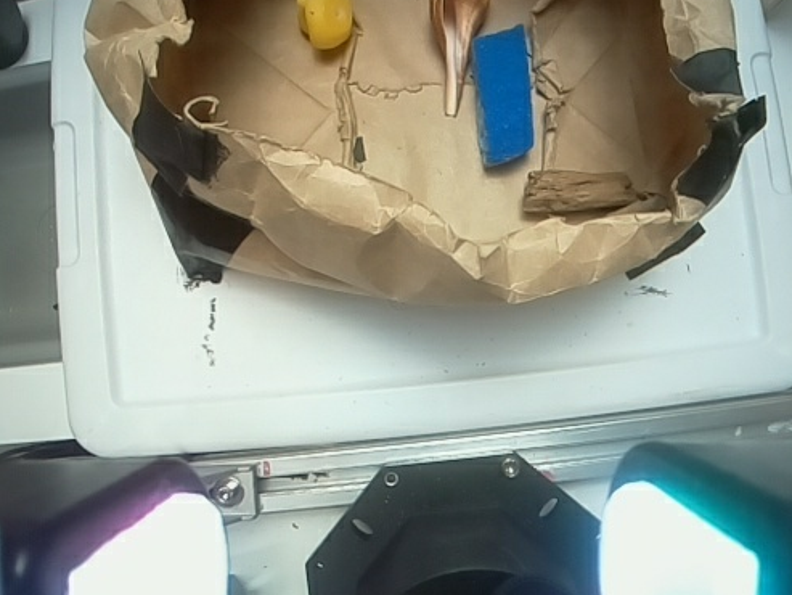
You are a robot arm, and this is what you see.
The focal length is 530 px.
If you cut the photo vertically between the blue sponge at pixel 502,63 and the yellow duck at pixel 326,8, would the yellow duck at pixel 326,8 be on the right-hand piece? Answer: no
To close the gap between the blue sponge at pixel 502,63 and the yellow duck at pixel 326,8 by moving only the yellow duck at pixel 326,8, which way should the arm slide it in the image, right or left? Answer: right
